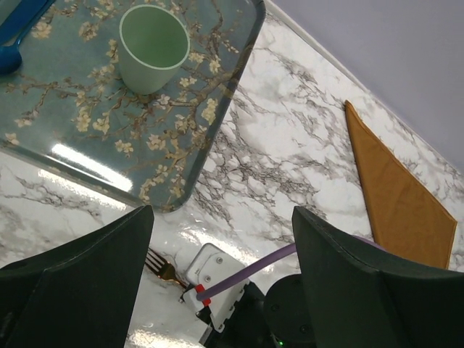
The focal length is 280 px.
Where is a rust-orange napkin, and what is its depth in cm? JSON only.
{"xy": [411, 225], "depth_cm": 65.9}
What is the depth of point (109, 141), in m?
0.38
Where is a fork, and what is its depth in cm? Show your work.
Location: (156, 264)
Edge pixels: (159, 278), (170, 264)
Size in pixels = √((170 − 159)² + (278 − 264)²) = 18 px
Physical size ≈ 2.4 cm
Depth = focal length × physical size / size in pixels = 280 × 2.4 / 18 = 37.3 cm
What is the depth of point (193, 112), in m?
0.44
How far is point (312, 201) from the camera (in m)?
0.53
